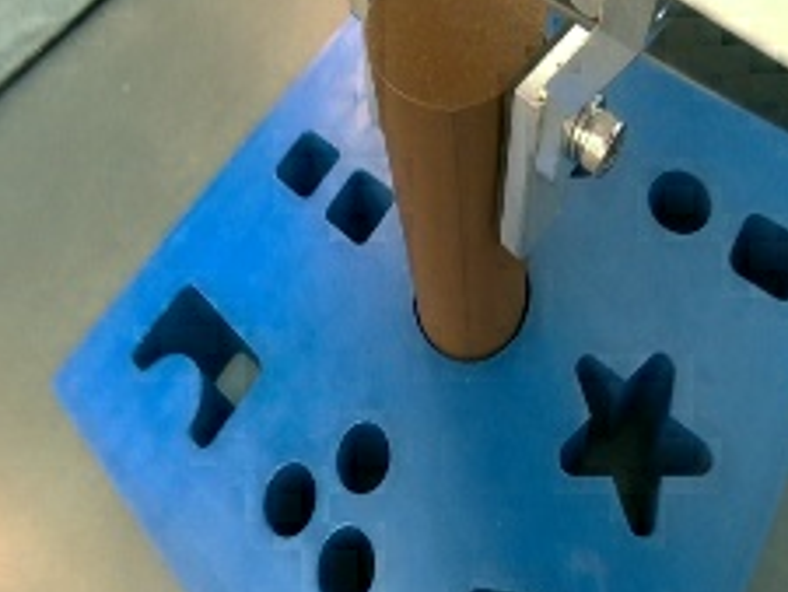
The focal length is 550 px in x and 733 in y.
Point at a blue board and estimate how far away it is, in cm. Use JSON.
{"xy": [723, 246], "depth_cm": 19.5}
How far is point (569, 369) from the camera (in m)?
0.186
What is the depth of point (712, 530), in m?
0.159
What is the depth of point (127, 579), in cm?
22.9
